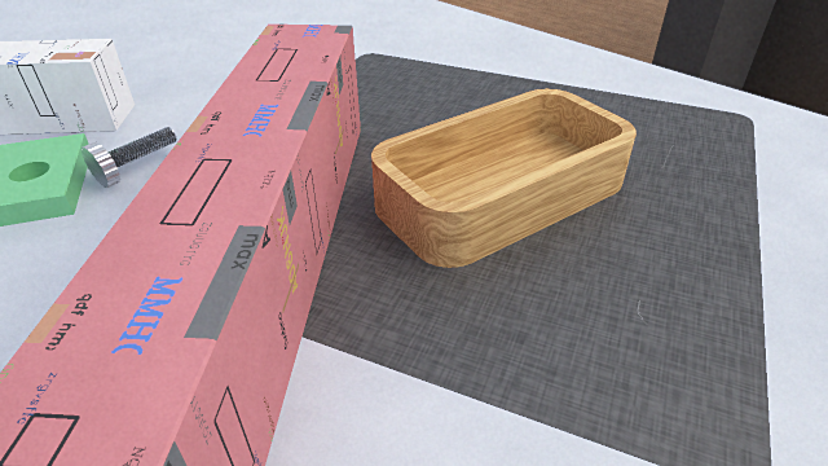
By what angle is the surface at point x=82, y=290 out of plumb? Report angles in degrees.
90

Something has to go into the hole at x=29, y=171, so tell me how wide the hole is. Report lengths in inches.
0.8

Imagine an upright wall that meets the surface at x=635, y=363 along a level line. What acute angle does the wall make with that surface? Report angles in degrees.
90

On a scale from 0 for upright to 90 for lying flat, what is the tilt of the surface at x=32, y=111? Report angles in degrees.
0

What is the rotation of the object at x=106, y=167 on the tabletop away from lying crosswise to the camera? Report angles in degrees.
50

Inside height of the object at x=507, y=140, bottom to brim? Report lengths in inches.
1.0

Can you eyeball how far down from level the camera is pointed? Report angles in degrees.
39

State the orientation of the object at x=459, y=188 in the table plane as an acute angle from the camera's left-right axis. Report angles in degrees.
34

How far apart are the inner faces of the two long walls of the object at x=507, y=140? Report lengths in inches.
2.2

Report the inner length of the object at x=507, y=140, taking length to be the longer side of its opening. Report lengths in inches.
4.6

